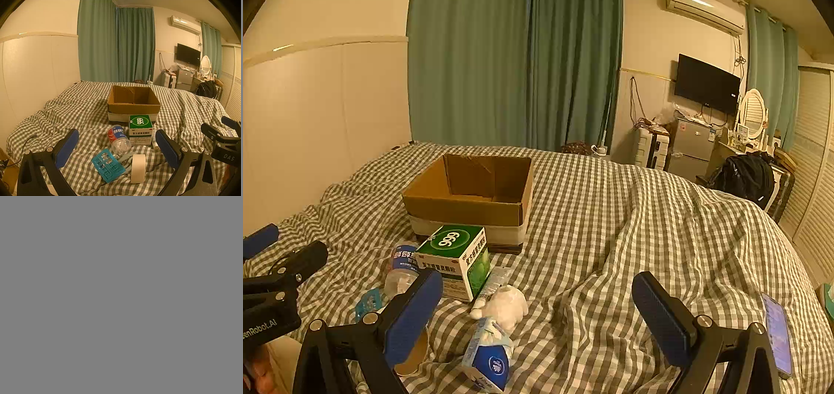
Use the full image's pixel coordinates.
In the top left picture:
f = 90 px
**Of the spot at pixel (175, 121) and the spot at pixel (139, 67), is the latter farther from the camera?**
yes

**What is the depth separation between the spot at pixel (185, 98) and the spot at pixel (139, 46), the farther of the two in m? Number only.**
1.43

**depth of the spot at pixel (135, 125)
Measure in m. Number only.**
0.29

**Distance of the spot at pixel (184, 66) from camera < 4 metres?**
yes

**Let me know the depth of the spot at pixel (173, 67). Measure in m. Number only.**
1.74

**what is distance between the spot at pixel (135, 125) and the spot at pixel (139, 46)
Measure in m. Number only.**
2.31

